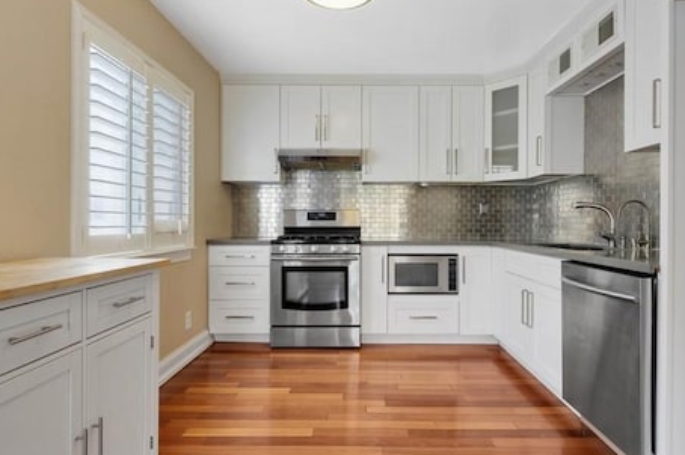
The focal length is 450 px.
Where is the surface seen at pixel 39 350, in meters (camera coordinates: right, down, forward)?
(-0.76, 0.31, 1.19)

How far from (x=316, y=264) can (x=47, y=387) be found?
2692 mm

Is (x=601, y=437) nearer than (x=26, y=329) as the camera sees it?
No

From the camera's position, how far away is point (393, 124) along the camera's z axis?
4078mm

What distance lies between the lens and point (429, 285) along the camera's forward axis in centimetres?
385

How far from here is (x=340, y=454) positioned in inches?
80.9

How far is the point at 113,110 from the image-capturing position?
2.37 metres

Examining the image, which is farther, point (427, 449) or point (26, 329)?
point (427, 449)

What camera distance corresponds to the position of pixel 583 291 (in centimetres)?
214

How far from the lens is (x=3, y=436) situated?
3.49 ft

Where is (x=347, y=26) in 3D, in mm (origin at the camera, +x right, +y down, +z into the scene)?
(41, -1321, 2998)

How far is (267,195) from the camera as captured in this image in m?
4.45

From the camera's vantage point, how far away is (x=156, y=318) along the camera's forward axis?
1.82m

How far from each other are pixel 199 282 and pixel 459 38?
271 centimetres

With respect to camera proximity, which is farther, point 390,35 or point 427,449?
point 390,35

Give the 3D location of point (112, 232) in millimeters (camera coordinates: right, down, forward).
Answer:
(-1166, 28, 2374)

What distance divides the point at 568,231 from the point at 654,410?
83.9 inches

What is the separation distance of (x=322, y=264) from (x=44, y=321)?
2701 mm

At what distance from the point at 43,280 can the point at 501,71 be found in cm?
372

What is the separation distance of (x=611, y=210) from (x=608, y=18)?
1.23 m

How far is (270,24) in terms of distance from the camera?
3.01 m

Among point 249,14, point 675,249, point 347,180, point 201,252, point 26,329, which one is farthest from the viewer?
point 347,180

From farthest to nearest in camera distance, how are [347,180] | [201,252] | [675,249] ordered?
[347,180]
[201,252]
[675,249]
